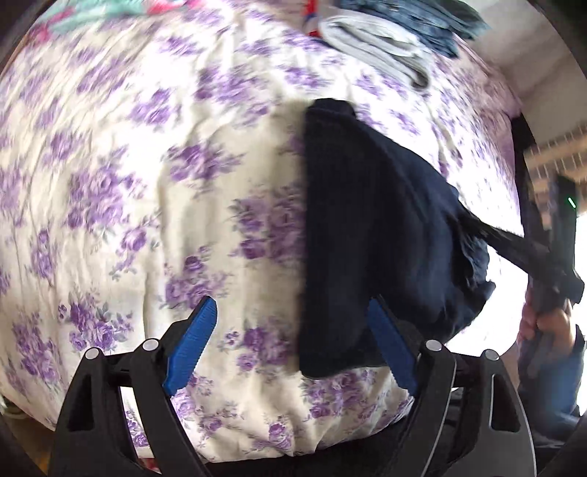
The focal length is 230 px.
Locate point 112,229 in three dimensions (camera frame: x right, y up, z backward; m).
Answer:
(-0.152, 0.010, -0.147)

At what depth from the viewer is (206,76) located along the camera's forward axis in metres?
0.195

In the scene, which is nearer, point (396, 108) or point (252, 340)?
point (252, 340)

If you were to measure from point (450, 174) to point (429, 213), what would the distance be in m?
0.212

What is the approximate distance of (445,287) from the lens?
0.193 metres

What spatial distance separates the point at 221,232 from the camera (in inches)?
7.17

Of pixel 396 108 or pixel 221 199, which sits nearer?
pixel 221 199

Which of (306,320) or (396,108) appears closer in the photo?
(306,320)

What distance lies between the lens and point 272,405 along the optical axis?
17.4 centimetres

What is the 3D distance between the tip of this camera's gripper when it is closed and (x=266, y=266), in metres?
0.064

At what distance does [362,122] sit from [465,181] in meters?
0.309

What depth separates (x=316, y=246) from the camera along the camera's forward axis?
0.611ft

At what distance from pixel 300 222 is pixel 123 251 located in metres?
0.160

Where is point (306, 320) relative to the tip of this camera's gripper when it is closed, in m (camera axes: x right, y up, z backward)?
(0.013, -0.031, -0.048)

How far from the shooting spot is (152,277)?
0.157 meters

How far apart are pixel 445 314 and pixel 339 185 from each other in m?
0.172

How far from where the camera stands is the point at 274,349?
0.596ft

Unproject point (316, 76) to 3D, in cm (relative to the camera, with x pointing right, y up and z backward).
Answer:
(3.4, 22.4, -24.5)

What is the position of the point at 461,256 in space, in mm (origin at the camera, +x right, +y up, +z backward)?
(188, -17, -196)

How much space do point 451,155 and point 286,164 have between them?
345 millimetres

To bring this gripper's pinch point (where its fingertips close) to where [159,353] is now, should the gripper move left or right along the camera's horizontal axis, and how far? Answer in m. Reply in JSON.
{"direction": "left", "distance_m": 0.047}

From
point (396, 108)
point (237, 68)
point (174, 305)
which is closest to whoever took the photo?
point (174, 305)

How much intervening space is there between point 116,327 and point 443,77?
79.1 centimetres

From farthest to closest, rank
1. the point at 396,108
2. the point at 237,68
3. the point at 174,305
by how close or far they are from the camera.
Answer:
the point at 396,108
the point at 237,68
the point at 174,305

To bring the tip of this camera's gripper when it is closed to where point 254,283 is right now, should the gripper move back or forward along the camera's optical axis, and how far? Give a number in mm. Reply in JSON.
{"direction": "forward", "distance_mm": 54}

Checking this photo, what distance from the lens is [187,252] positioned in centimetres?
17.1

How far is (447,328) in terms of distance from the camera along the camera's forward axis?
0.594 ft
